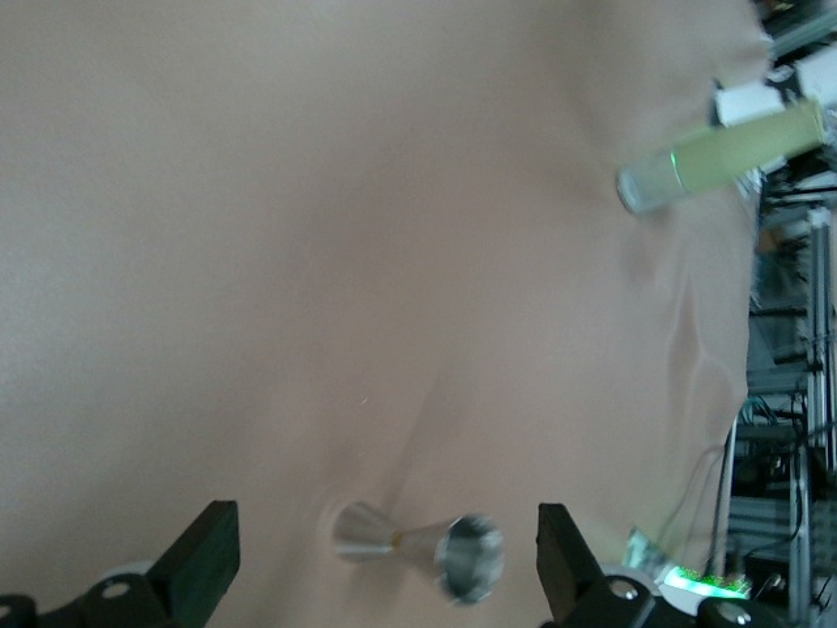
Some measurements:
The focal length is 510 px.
How far must the jaws travel forward to reach the level of the jigger in cm?
=> 11.9 cm
Left or right of the claw is the jigger?
=> right
Say whether I should move up or down, in my camera's view, to point at the jigger.
=> down
